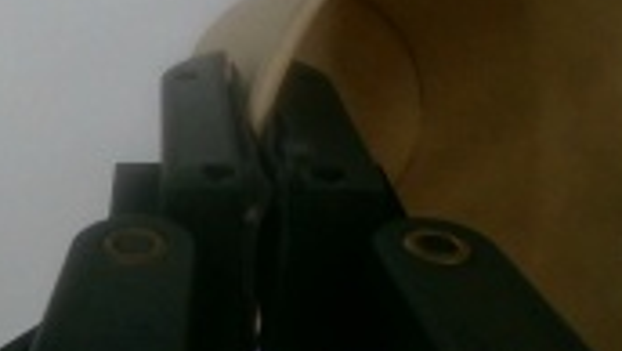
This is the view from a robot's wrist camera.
[request] how far is the cup at pixel [573, 124] from the spot at pixel [565, 66] in real life
A rough figure will do. Write numbers in words.
[reply] Twelve millimetres
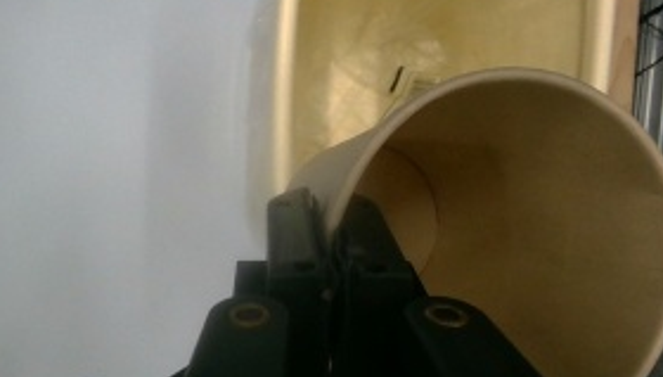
[request] how far is the spot at pixel [408, 20] from the tan paper cup at pixel [526, 238] in real life
A rough figure will do. Write numbers in words.
[reply] Two hundred thirty-eight millimetres
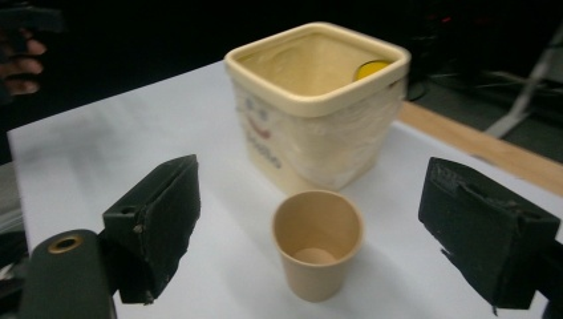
[request] how far is the white-topped desk at pixel [121, 141] from the cream square plastic bin at pixel [319, 108] in real life
A rough figure will do. Write numbers in words.
[reply] Three hundred fifty-eight millimetres
